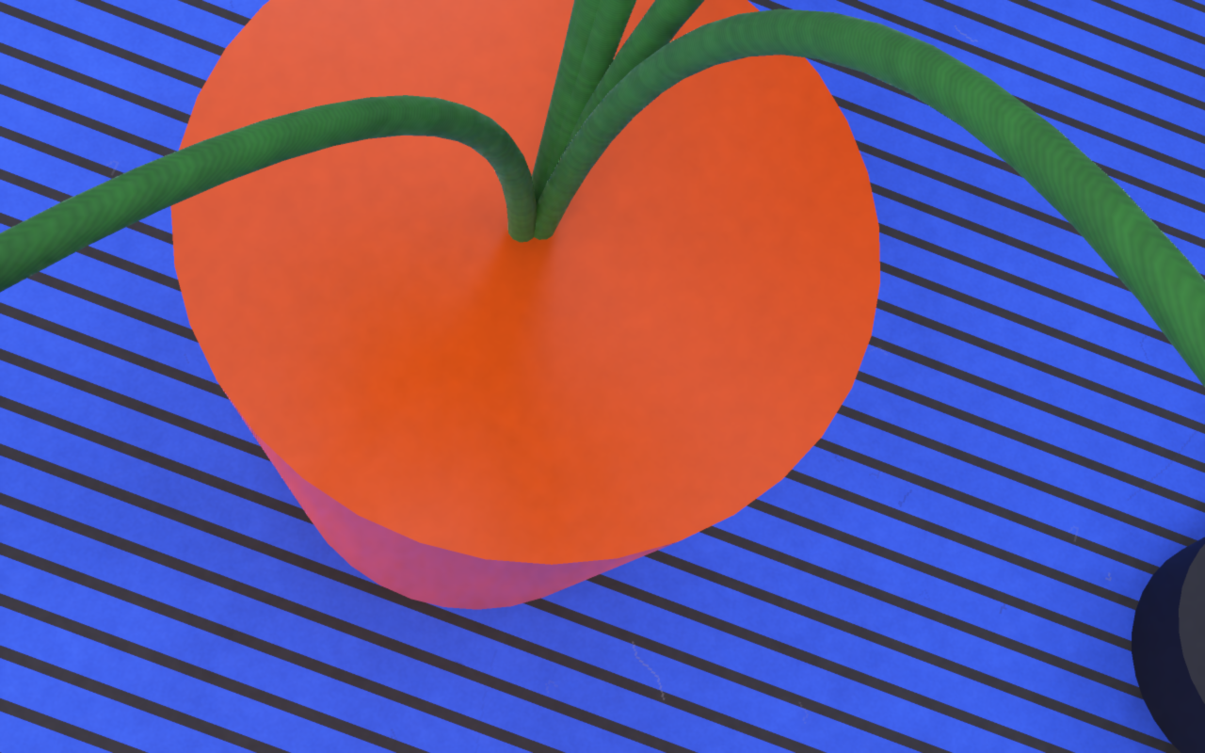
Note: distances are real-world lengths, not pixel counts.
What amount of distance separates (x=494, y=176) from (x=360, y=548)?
0.205 feet

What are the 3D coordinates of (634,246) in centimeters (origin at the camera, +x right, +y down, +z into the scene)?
(0.4, -1.8, 24.6)

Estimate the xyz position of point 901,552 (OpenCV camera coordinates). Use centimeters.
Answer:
(5.6, 3.3, 33.3)

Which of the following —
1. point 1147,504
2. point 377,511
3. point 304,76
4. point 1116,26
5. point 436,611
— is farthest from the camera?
point 1116,26

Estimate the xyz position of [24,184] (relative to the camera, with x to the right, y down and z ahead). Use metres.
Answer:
(-0.107, -0.036, 0.329)

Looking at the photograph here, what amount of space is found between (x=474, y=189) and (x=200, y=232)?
0.038 m

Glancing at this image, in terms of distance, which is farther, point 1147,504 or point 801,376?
point 1147,504

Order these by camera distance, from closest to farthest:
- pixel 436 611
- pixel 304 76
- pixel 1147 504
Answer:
1. pixel 304 76
2. pixel 436 611
3. pixel 1147 504

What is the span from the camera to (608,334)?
241 mm

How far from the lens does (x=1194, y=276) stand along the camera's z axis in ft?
0.363

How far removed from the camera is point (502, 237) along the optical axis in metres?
0.243

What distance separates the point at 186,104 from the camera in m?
0.340

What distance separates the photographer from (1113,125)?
0.375 metres

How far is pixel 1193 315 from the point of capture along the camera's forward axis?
0.357ft

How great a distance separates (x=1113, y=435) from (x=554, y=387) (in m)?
0.155

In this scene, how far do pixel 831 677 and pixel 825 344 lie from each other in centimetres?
9.7

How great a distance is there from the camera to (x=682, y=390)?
24.0cm

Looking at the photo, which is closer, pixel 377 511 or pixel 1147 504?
pixel 377 511

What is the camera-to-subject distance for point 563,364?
23.8 centimetres

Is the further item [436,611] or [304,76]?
[436,611]

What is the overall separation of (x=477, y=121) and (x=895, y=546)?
169 mm

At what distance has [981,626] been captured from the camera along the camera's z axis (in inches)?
12.99

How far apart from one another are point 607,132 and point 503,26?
0.058 m
